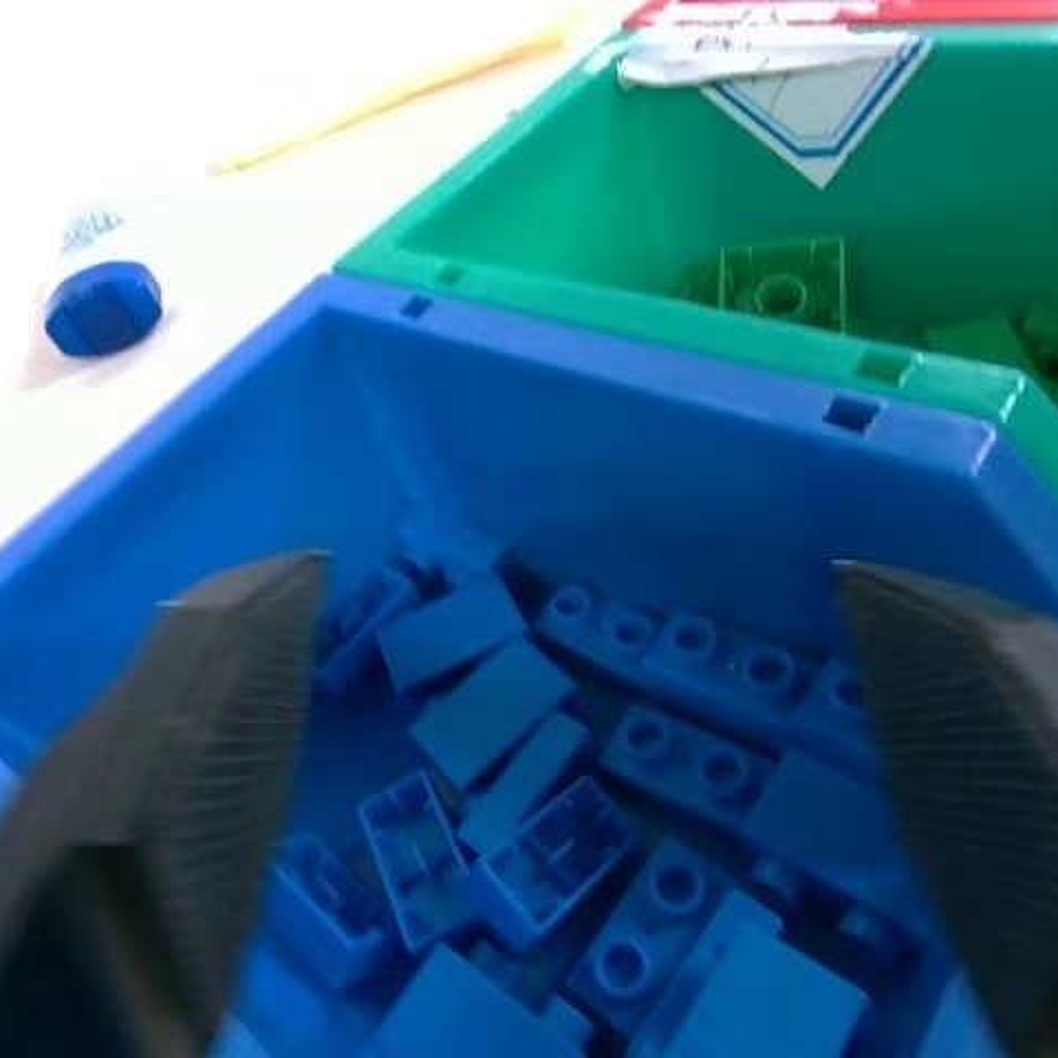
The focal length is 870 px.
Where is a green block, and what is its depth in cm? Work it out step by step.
Position in the image: (779, 281)
Endpoints: (721, 284), (843, 284)
Span in pixels = 843 - 721 = 122 px
Physical span ≈ 3.5 cm
Depth = focal length · physical span / span in pixels = 870 · 3.5 / 122 = 25.0 cm
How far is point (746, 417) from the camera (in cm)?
14.0
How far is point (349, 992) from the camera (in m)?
0.18
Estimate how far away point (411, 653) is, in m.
0.21
